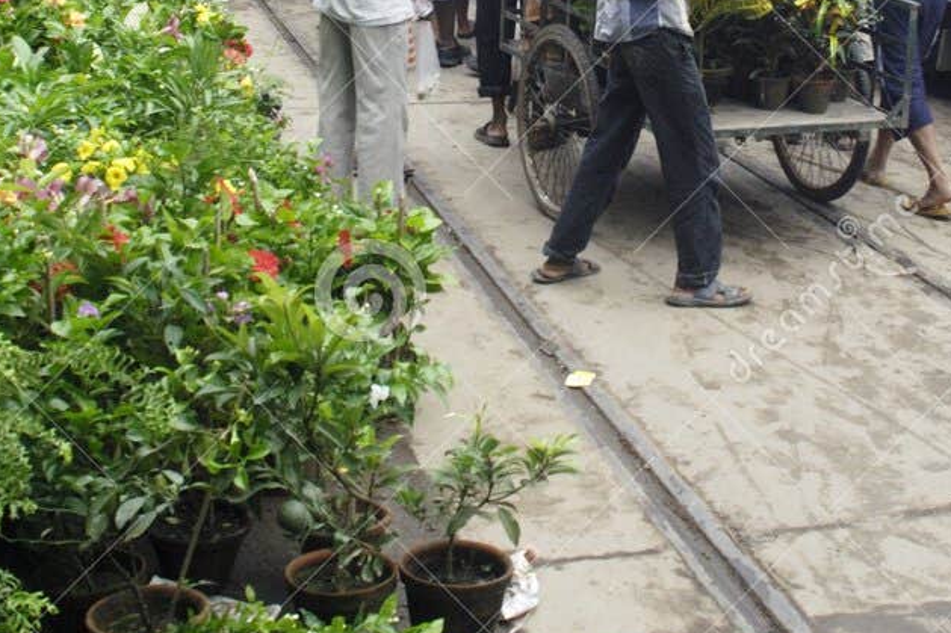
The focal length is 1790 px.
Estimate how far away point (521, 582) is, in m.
4.19
